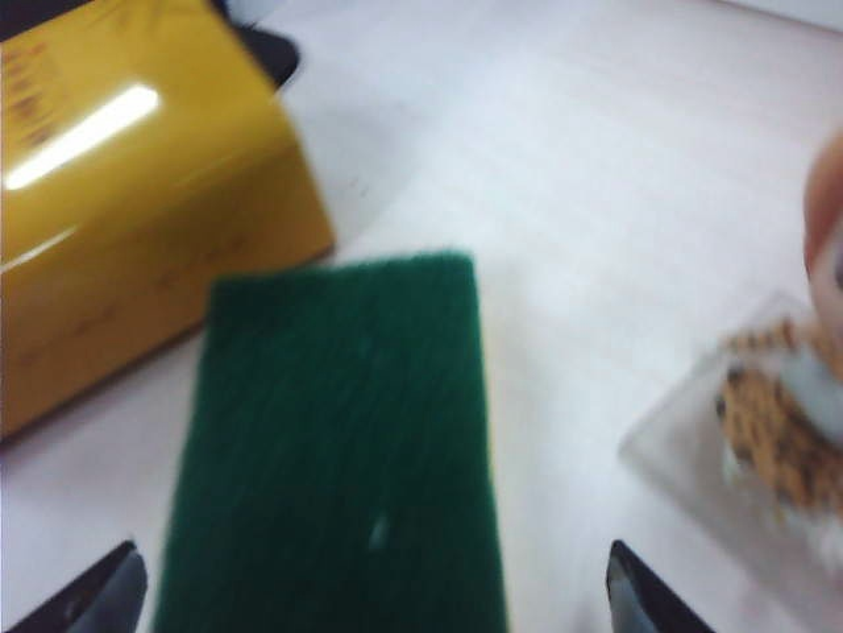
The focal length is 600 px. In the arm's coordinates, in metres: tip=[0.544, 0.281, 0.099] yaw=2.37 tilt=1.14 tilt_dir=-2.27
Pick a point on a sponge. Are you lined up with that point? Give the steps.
Sponge: at (335, 501)
Spot straight below the gripper: (395, 571)
Offset right in the image ≈ -0.013 m
Offset up in the image ≈ 0.013 m
Image right, in the arm's axes = (cos(yaw), sin(yaw)) = (cos(2.37), sin(2.37)) = (-0.717, 0.697)
Image up, in the arm's axes = (-sin(yaw), cos(yaw)) = (-0.697, -0.717)
Move = offset right * image right + offset up * image up = -0.013 * (-0.717, 0.697) + 0.013 * (-0.697, -0.717) = (0.000, -0.018) m
Target = tip + move = (0.544, 0.281) + (0.000, -0.018) = (0.544, 0.263) m
Distance to move = sqrt(0.000^2 + (-0.018)^2) = 0.018 m
Lined up (within 0.02 m)? 0.018 < 0.02, so yes
